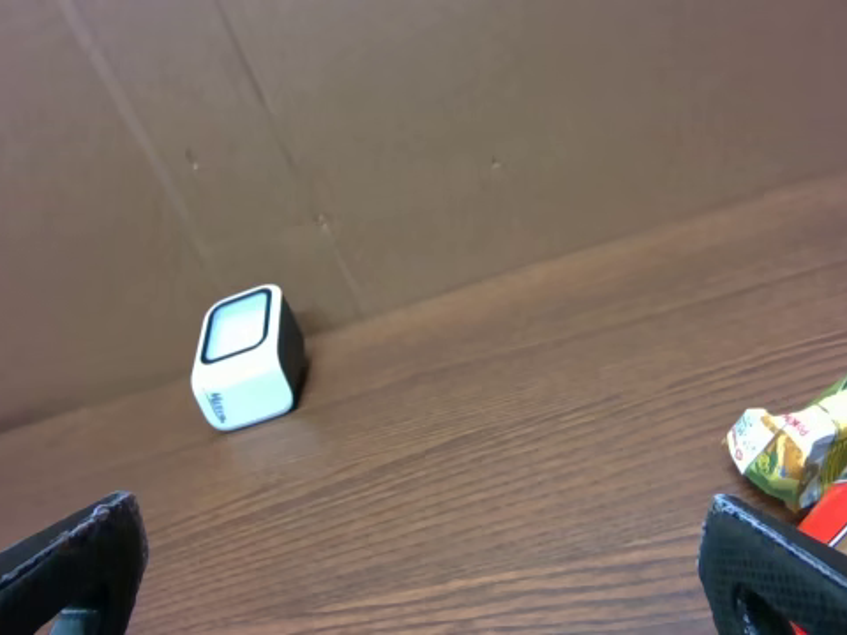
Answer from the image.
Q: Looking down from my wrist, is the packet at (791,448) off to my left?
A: No.
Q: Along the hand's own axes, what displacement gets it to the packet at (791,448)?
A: 16.2 cm to the right, 8.6 cm down, 13.2 cm forward.
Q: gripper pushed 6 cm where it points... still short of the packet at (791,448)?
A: Yes.
